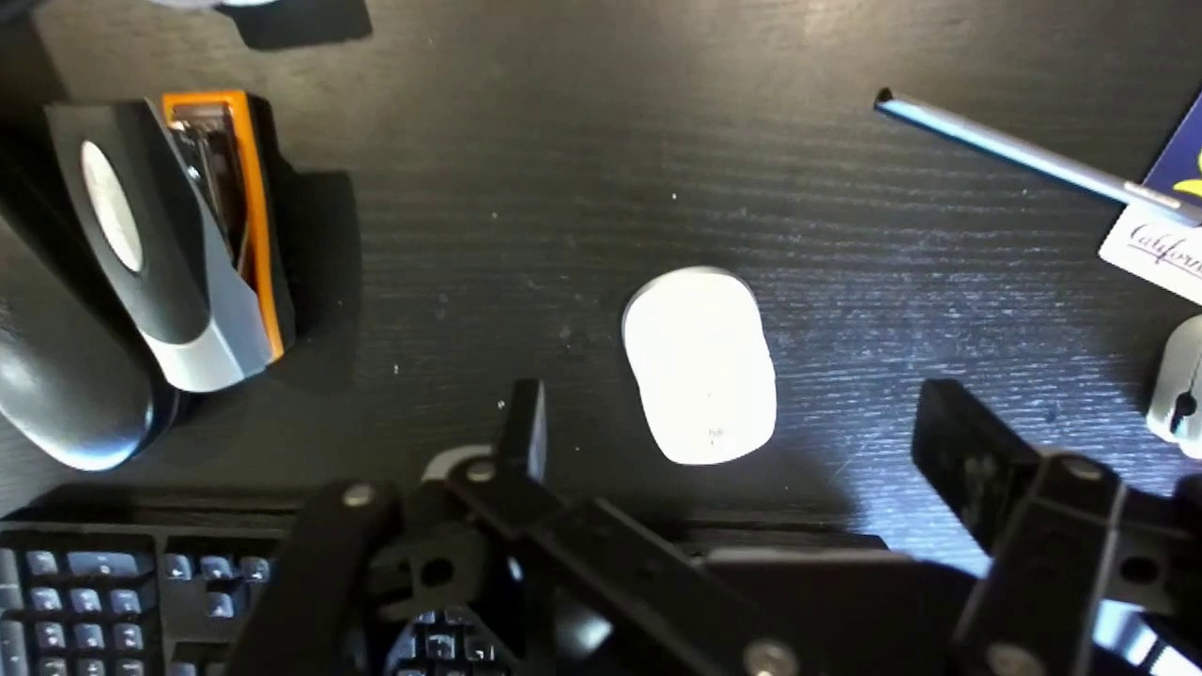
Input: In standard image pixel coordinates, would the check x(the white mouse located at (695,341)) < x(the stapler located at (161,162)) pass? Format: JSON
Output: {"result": "no"}
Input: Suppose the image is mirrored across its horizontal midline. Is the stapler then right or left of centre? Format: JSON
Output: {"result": "left"}
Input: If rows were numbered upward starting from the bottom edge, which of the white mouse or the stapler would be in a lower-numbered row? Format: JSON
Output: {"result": "the white mouse"}
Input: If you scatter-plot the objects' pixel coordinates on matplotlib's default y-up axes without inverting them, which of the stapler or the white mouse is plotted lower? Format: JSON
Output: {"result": "the stapler"}
